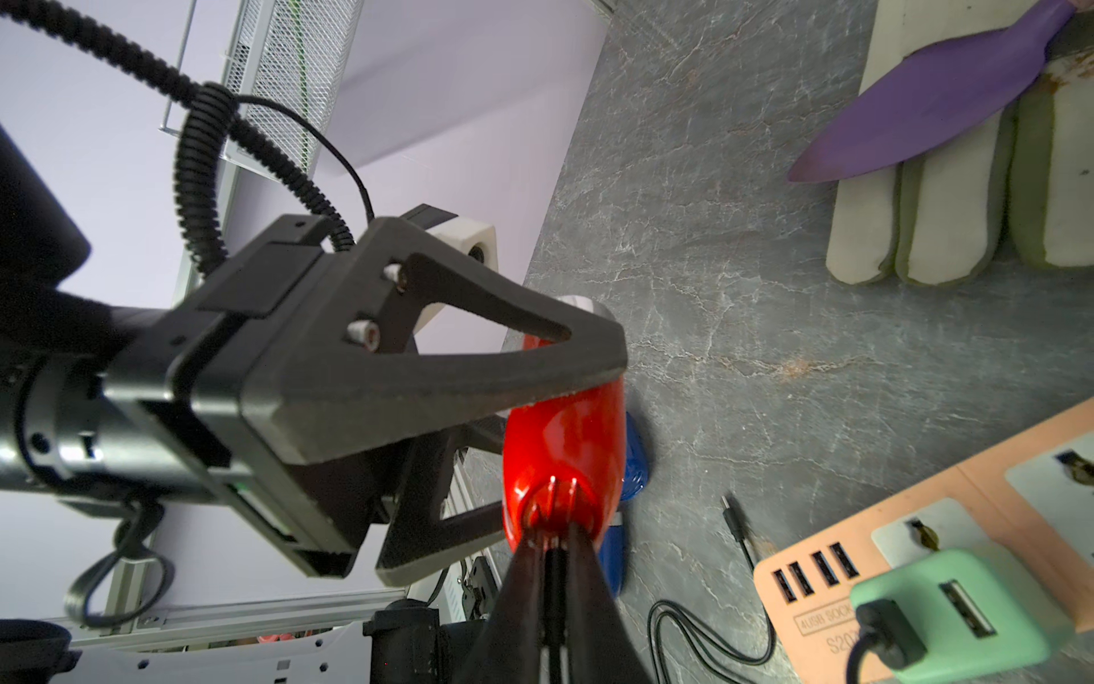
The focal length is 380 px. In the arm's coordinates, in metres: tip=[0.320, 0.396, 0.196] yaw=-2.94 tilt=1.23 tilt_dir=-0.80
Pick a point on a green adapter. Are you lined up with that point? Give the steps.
Green adapter: at (989, 623)
Spot straight below the gripper: (840, 546)
Error right in the image ≈ 0.050 m
Error up in the image ≈ -0.015 m
Image right, in the arm's axes = (cos(yaw), sin(yaw)) = (cos(-2.94), sin(-2.94)) = (-0.980, -0.200)
Image up, in the arm's axes = (-sin(yaw), cos(yaw)) = (0.200, -0.980)
Move = error right · image right + error up · image up = 0.050 · (-0.980, -0.200) + (-0.015) · (0.200, -0.980) = (-0.052, 0.005) m
Target = tip + move = (0.320, 0.396) + (-0.052, 0.005) = (0.268, 0.401) m
Distance to move = √((-0.052)² + 0.005²) = 0.052 m
Lined up (within 0.02 m)? 0.052 ≥ 0.02, so no
